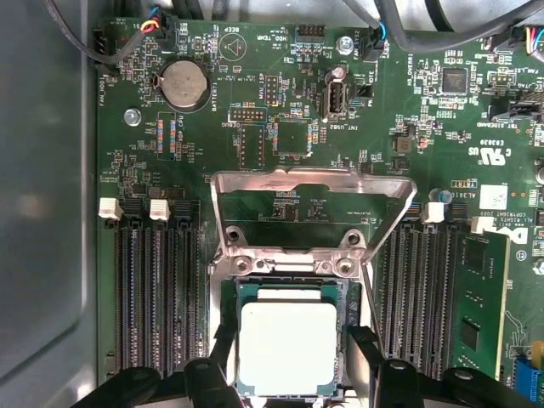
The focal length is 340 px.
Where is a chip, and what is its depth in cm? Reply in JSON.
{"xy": [454, 76], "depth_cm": 15.7}
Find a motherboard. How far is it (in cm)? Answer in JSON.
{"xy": [210, 98], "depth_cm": 15.5}
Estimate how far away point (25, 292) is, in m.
0.114
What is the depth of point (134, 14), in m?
0.166
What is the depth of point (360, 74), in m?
0.156
